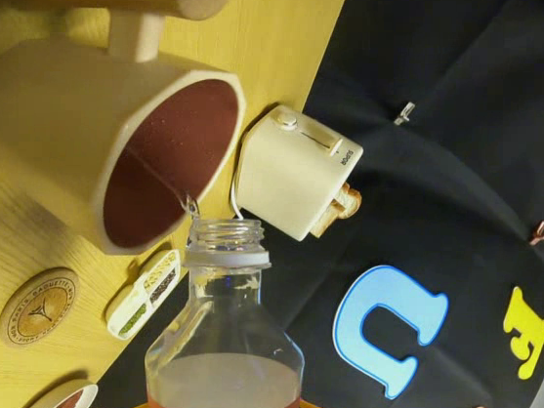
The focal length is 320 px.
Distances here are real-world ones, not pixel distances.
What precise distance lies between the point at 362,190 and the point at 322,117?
1.012 feet

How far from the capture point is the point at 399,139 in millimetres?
980

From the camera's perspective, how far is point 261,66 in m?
0.37

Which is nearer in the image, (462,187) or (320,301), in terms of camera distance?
(320,301)

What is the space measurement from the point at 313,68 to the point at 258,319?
587 mm

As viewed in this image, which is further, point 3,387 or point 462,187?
point 462,187

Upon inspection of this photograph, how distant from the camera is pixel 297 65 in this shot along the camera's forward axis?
481 mm

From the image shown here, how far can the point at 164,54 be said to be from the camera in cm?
9.0

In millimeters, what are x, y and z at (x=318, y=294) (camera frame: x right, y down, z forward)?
(110, 230, 693)

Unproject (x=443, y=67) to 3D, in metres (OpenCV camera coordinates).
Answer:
(0.525, -0.508, 0.784)

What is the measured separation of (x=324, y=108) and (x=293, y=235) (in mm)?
645

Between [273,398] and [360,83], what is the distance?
104.9cm

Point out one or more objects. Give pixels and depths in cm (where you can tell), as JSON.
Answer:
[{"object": "cream cup", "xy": [104, 142], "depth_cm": 6.6}, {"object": "white divided dish", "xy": [144, 294], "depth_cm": 35.6}, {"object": "clear plastic bottle", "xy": [224, 376]}, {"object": "round wooden coaster", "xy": [38, 306], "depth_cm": 19.1}]

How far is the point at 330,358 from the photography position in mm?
622

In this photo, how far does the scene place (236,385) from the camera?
84 millimetres

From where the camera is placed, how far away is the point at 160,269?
374 mm

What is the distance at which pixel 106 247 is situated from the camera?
8.7 cm

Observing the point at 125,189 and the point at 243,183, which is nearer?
the point at 125,189
